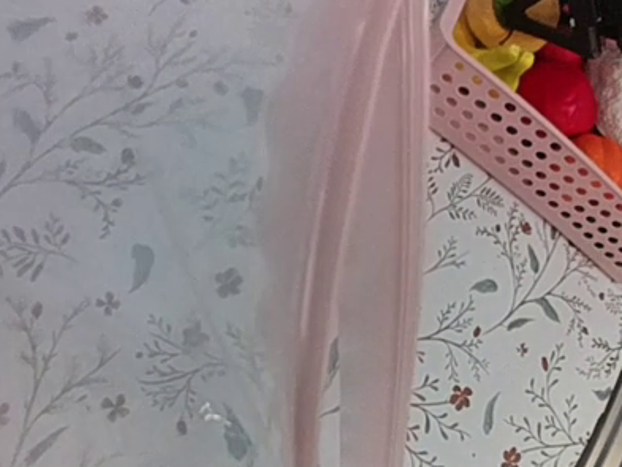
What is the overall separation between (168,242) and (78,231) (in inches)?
2.01

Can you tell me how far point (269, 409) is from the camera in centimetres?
28.5

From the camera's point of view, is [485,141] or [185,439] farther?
[485,141]

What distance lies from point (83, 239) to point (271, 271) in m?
0.109

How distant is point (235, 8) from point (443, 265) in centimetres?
23.7

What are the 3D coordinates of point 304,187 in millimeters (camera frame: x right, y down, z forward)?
(-4, -29, 343)

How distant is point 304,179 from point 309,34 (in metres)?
0.124

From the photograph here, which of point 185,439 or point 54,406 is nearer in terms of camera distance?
point 54,406

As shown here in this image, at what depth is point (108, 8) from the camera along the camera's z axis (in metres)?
0.329

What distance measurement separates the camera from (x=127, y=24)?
33.0 cm

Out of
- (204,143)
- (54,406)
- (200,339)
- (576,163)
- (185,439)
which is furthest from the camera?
(576,163)

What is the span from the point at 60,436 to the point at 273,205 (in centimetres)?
18.0

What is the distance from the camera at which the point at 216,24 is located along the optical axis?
0.357 m

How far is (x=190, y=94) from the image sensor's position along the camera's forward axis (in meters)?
0.331

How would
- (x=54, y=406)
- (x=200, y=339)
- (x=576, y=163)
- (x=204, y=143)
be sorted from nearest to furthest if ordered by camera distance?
(x=54, y=406), (x=200, y=339), (x=204, y=143), (x=576, y=163)

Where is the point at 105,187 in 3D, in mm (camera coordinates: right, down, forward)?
(-116, -27, 290)

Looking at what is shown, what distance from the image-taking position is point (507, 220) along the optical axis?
0.402 m

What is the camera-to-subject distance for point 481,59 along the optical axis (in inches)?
14.41

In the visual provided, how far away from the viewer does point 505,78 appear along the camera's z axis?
371 millimetres

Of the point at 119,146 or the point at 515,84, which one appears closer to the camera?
the point at 119,146

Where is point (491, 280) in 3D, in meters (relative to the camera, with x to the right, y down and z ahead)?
(0.131, 0.033, 0.375)

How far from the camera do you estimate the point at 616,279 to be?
42.8cm

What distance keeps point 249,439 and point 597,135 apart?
0.360 metres
